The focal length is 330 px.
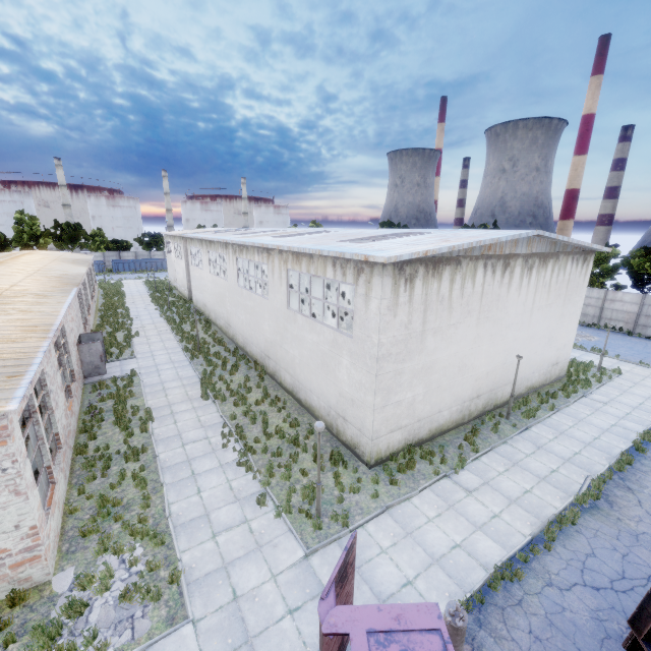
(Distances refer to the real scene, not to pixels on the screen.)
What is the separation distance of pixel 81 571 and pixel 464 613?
31.5 feet

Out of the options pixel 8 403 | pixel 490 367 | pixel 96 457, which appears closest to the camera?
pixel 8 403

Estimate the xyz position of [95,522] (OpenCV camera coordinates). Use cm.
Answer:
(-716, 612, 1012)

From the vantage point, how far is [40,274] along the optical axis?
24.5m

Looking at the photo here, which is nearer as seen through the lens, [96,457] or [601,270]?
[96,457]

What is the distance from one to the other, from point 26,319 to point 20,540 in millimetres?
8974

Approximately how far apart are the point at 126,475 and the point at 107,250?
75.3 meters

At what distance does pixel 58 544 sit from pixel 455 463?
13.4 m

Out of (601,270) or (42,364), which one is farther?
(601,270)

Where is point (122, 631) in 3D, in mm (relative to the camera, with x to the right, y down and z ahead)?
(-4617, 6955, 7406)

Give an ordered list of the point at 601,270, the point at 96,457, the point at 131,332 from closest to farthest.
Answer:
the point at 96,457, the point at 131,332, the point at 601,270

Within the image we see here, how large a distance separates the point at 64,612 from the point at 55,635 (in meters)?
0.38

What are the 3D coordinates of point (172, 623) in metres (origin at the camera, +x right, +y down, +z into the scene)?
(-3.57, 6.94, 7.59)

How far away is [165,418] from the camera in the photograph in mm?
15719

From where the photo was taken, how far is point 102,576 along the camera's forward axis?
8250 millimetres

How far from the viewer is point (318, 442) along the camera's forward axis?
31.7ft

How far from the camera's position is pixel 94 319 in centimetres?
3209

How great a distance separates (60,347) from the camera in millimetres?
14523

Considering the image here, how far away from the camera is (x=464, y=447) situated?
1402 cm

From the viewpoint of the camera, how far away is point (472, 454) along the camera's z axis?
1357cm

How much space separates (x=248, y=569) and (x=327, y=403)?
696 cm

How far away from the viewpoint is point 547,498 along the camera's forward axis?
37.2 ft

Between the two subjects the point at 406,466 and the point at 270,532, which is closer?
the point at 270,532
